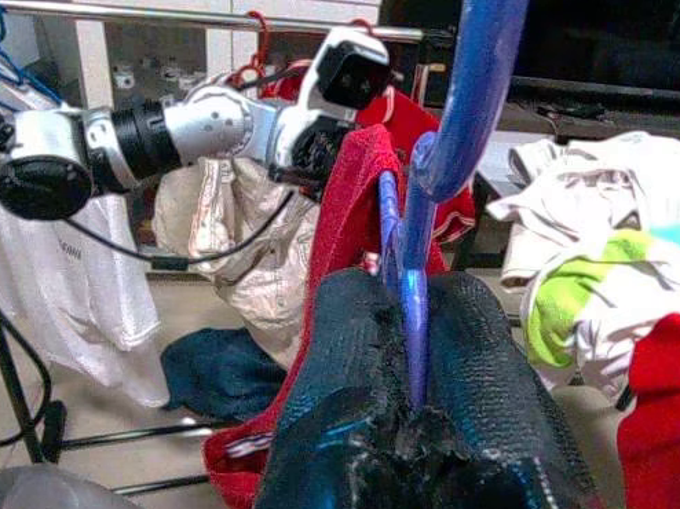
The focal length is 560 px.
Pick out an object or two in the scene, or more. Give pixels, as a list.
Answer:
- blue hanger [475, 57]
- metal clothes rail [172, 18]

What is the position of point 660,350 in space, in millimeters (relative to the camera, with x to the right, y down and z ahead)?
(299, 89, 500)

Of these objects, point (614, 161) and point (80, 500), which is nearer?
point (80, 500)

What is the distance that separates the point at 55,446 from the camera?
46.23 inches

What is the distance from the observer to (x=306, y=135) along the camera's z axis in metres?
0.40

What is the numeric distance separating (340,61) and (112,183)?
0.19m

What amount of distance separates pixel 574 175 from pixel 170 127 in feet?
1.88

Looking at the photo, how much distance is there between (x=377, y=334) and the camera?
0.07 metres

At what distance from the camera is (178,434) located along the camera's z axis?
127.5cm

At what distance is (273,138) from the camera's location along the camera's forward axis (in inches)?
16.63

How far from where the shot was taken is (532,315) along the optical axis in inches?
25.77

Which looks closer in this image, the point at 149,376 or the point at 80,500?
the point at 80,500

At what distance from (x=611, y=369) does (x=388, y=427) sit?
1.861 feet

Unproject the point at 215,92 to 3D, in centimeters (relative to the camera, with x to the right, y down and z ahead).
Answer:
(-9.4, -12.3, 42.5)

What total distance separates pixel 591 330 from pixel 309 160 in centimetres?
36.4

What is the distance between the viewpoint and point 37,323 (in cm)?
96.6

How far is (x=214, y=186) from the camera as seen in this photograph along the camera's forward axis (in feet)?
2.94

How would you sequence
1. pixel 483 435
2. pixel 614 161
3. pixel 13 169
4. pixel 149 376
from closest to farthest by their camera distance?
1. pixel 483 435
2. pixel 13 169
3. pixel 614 161
4. pixel 149 376
